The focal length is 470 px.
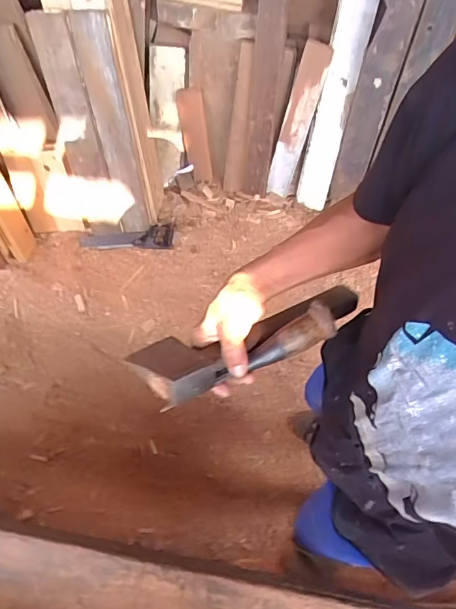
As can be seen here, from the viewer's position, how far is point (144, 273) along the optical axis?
1587 millimetres

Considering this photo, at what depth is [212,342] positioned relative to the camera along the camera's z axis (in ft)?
1.889

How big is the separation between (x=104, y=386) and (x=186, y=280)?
0.428m

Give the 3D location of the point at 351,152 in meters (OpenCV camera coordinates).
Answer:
(0.401, -0.491, 1.519)

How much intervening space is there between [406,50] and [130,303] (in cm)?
108.4

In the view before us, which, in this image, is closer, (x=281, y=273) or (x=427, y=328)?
(x=427, y=328)

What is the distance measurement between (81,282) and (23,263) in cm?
26.9

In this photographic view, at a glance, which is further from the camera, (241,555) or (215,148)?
(215,148)

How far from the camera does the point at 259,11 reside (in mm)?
1334

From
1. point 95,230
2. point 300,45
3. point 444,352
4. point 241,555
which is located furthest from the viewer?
point 95,230

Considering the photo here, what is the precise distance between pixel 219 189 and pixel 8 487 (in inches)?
46.15

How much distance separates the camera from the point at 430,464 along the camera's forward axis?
1.138 feet

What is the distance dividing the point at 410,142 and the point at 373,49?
45.46 inches

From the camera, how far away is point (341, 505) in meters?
0.635

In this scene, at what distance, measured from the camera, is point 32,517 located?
134.1 centimetres

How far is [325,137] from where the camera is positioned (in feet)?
5.111

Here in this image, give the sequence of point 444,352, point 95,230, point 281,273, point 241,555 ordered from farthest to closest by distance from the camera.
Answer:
point 95,230
point 241,555
point 281,273
point 444,352

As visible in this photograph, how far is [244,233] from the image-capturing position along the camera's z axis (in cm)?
162.8

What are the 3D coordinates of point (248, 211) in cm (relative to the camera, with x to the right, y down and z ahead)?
(7.4, -32.4, 166.0)

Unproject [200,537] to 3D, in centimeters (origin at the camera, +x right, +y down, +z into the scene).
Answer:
(-7.6, 65.5, 130.0)

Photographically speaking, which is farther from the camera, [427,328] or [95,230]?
[95,230]

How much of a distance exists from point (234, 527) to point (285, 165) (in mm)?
1157

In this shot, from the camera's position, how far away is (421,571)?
0.542 m
